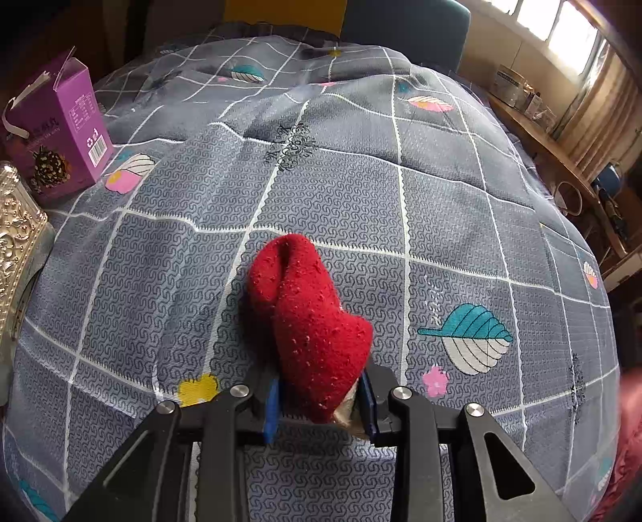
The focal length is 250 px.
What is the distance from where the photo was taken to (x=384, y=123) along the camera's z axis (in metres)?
0.234

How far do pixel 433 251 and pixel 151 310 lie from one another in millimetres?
189

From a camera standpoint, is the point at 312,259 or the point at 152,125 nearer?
the point at 312,259

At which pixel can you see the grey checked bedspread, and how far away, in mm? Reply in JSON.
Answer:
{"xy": [401, 200], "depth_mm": 183}

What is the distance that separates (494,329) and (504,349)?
0.018m

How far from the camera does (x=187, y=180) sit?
0.513ft

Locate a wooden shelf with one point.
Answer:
(562, 160)

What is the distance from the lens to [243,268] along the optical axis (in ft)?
0.461

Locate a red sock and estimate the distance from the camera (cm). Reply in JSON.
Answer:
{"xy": [309, 313], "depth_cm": 9.7}

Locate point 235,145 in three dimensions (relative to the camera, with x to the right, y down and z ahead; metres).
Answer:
(-0.073, -0.118, 0.184)

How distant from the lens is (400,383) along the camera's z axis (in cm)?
12.1

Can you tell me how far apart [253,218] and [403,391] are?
5.31 inches

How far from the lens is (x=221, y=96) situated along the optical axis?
10.17 inches

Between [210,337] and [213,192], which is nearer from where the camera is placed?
[210,337]

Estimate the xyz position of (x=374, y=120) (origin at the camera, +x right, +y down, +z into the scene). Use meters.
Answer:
(0.064, -0.183, 0.234)

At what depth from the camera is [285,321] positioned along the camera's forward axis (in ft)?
0.322

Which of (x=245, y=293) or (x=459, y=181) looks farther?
(x=459, y=181)

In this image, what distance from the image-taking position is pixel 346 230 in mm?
163

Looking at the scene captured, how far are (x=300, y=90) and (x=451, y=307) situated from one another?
318 mm

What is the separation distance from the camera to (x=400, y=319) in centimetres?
14.0
